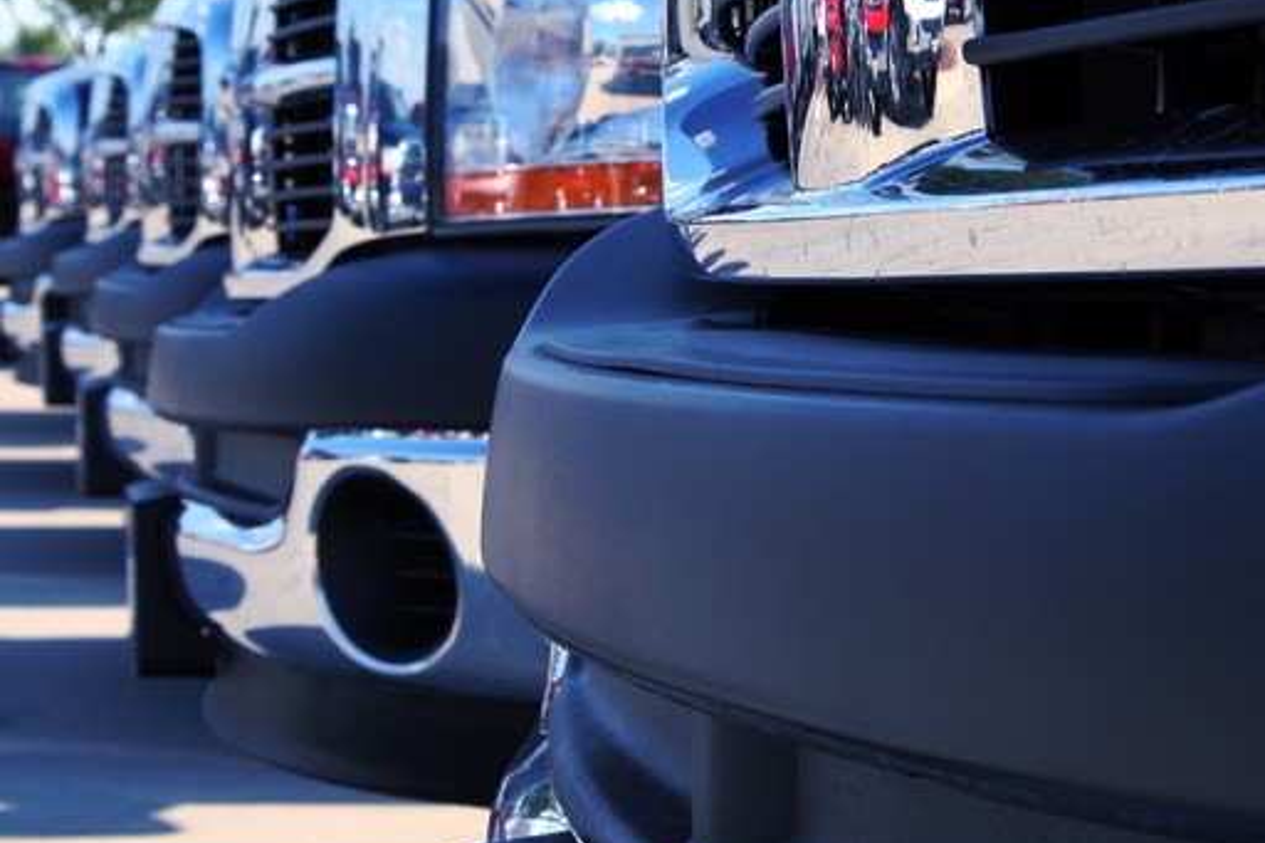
Find the real distance, not the image one, between the headlight at pixel [554, 77] and the chrome grille surround at pixel [324, 53]. Answer in feet. Digits only. -> 1.5
When you look at this picture and think about how far things are from the camera, which would you say is nearer, the black bumper at pixel [342, 359] or the surface at [1053, 515]? -> surface at [1053, 515]
Compute the depth of the chrome grille surround at pixel [324, 53] in camera coordinates. Answer in feet. Digits only. -> 14.3
